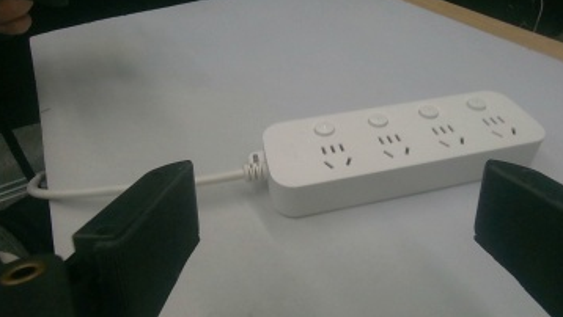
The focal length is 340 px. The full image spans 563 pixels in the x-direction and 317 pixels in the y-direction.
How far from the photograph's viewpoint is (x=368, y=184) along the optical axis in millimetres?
224

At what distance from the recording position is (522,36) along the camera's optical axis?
420mm

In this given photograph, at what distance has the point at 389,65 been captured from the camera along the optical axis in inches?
14.81

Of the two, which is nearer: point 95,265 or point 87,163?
point 95,265

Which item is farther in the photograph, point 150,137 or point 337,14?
point 337,14

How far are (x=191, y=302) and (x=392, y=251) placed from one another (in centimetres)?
12.3

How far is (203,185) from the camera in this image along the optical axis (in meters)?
0.26

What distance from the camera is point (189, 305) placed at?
0.19 meters

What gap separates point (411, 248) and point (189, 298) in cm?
13.6

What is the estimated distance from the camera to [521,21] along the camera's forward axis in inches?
64.46

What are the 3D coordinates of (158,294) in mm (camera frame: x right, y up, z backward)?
(-27, -29, -75)

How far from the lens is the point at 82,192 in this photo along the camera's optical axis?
9.70 inches

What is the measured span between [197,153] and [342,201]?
12.7 centimetres

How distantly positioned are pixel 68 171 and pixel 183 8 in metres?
0.35

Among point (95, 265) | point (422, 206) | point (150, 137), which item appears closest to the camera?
point (95, 265)

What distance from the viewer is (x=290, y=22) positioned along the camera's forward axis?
0.47 m

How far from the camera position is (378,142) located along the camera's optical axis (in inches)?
9.30

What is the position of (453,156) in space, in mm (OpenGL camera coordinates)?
(116, 2, -223)

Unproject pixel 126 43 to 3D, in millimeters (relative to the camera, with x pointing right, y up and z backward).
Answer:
(-197, 148, -442)

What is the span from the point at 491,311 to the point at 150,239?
0.19m

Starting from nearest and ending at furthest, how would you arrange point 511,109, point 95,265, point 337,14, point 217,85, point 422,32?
point 95,265
point 511,109
point 217,85
point 422,32
point 337,14

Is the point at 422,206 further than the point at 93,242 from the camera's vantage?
Yes

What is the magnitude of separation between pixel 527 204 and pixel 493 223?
0.01m
